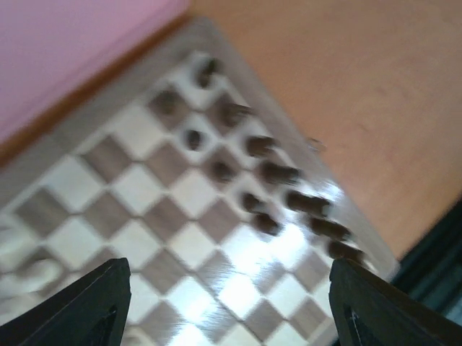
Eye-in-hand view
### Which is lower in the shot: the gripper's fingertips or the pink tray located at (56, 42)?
the gripper's fingertips

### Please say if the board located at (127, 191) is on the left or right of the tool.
left

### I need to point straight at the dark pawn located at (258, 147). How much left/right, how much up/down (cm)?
right 2.0, up 0.3

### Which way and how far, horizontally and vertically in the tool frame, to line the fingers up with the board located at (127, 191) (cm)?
left 7.6, down 2.8

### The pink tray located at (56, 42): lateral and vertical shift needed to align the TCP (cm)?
left 13.4, up 7.3

